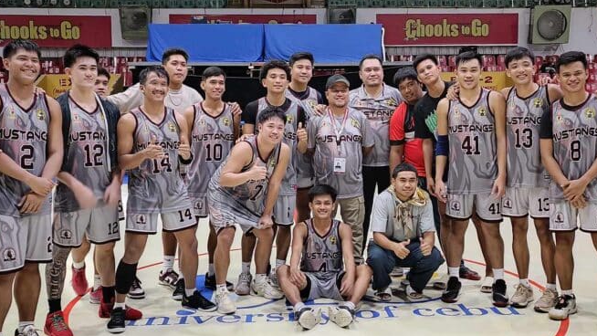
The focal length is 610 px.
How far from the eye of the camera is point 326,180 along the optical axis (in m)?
5.90

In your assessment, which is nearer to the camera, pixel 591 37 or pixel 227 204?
pixel 227 204

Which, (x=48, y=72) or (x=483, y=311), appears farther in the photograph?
(x=48, y=72)

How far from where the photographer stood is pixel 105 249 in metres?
4.89

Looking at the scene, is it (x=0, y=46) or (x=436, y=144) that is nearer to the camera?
(x=436, y=144)

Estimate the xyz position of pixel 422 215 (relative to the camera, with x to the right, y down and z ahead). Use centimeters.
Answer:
(110, 42, 540)

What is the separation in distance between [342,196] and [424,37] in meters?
13.7

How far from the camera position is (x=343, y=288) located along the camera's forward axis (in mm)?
5206

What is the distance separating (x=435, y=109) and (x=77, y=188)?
3306mm

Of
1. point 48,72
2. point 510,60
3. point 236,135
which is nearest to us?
point 510,60

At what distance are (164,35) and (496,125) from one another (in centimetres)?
1185

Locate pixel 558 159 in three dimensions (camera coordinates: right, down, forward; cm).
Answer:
(206, -7, 479)

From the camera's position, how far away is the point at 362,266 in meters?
5.35

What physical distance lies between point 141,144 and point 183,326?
151 cm

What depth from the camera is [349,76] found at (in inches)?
560

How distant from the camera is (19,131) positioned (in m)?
4.01

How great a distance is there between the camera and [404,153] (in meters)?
6.31

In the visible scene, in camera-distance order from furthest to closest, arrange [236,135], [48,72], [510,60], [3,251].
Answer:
[48,72] → [236,135] → [510,60] → [3,251]

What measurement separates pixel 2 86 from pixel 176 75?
76.3 inches

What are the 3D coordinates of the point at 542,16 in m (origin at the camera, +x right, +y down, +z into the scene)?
(7.37, -4.56, 18.23)

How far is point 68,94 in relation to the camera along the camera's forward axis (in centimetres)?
461

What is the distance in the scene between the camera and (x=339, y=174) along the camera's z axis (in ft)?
19.2

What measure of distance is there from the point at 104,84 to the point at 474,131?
3.81m
